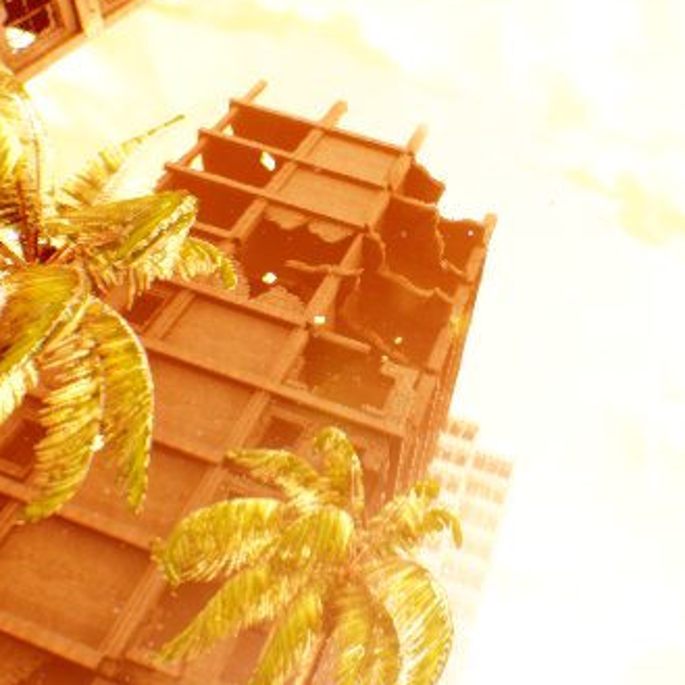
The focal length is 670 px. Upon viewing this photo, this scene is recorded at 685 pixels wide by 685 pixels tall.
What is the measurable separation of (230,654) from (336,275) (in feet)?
47.1

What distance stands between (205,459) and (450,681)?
54959 mm

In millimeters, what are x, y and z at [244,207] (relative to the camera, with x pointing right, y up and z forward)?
(-4552, 6845, 32965)

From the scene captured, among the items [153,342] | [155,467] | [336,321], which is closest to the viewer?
[155,467]

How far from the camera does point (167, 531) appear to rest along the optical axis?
76.2 feet

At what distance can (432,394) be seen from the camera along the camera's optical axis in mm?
33228

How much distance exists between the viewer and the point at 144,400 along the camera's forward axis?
10220mm

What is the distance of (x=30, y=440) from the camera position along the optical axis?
29.6 m

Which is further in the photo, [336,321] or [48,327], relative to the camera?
[336,321]

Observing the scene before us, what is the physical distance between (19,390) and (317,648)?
26.2 feet

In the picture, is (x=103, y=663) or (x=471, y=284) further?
(x=471, y=284)

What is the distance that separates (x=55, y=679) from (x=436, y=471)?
47352 millimetres

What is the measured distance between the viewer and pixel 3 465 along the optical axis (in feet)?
80.3

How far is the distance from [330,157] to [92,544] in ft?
67.0

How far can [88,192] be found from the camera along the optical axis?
424 inches

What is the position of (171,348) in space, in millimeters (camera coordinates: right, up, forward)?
(-6152, 65, 26767)

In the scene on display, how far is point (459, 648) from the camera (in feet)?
232

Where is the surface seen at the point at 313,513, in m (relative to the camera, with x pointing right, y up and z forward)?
(-0.39, -2.95, 13.00)

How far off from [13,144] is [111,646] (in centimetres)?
1645

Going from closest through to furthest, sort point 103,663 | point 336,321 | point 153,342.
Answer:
1. point 103,663
2. point 153,342
3. point 336,321

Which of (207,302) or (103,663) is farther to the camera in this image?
(207,302)

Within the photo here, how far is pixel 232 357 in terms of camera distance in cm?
2703

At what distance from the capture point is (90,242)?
34.5 ft
